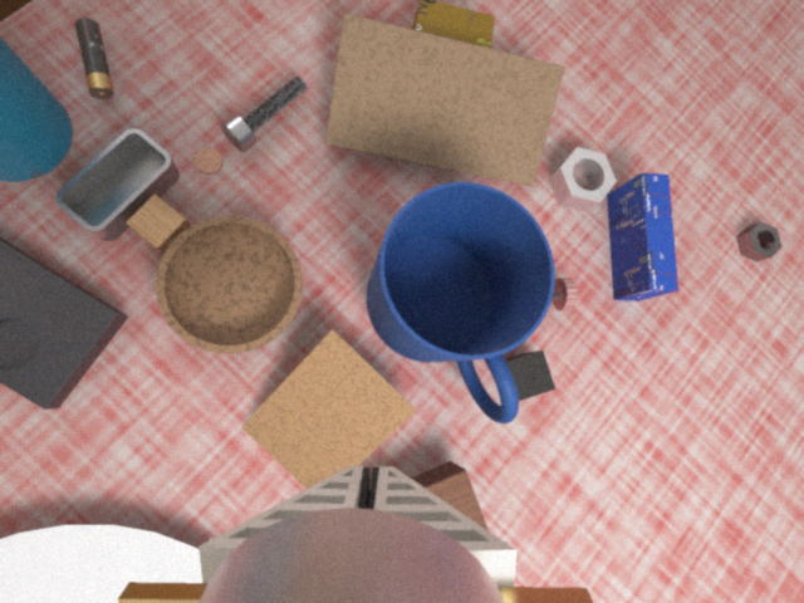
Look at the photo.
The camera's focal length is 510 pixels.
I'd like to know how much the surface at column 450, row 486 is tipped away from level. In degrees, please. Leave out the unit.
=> 0
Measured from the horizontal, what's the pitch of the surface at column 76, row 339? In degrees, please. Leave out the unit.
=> 0
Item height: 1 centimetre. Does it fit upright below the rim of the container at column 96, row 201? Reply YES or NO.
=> YES
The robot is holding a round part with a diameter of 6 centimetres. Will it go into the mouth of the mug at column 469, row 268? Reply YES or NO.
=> YES
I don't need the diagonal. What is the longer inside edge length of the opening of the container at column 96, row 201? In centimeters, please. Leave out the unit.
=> 6
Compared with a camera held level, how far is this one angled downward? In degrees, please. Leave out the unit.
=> 77
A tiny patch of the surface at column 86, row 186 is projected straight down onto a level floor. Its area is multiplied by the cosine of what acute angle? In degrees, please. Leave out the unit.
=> 89
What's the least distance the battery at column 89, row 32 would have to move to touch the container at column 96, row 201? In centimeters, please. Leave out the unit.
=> 4
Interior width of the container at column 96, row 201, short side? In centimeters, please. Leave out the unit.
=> 3
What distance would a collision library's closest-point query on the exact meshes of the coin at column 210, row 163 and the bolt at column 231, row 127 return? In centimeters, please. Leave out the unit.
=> 1
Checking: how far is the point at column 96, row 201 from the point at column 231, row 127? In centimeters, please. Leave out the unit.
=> 10
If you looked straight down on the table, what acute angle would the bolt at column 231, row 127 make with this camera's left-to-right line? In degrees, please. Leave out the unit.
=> 46
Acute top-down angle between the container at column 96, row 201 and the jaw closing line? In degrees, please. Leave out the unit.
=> 52
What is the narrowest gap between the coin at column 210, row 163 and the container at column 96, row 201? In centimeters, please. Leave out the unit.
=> 1
